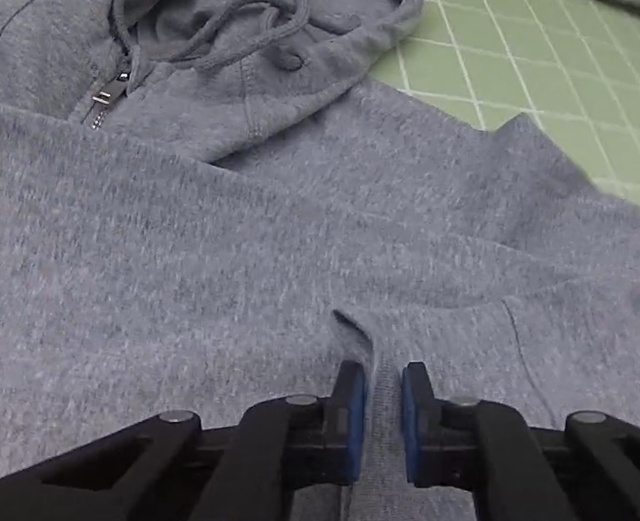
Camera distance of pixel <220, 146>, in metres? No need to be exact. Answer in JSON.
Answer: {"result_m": 0.21}
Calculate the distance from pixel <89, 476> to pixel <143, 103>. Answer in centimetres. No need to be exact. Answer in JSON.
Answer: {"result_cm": 17}
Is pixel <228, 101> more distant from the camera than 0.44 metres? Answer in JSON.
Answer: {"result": false}
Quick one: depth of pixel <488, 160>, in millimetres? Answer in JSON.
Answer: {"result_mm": 242}
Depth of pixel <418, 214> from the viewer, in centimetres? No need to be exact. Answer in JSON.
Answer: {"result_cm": 23}
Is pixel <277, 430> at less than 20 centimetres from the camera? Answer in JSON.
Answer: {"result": true}
